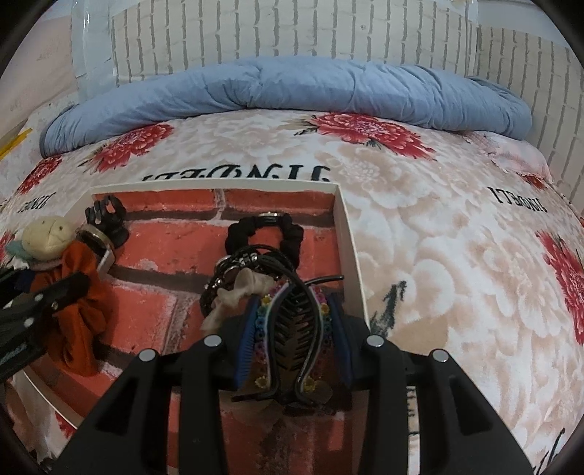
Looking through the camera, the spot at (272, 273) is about 0.136 m away.
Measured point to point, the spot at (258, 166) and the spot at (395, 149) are 0.248 m apart.
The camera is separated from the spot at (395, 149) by 0.353 m.
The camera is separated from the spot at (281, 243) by 0.182 m.
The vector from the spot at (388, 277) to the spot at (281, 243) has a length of 0.094 m.
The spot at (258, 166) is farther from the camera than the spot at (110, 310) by 0.155 m.
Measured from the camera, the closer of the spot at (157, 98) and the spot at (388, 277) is the spot at (388, 277).
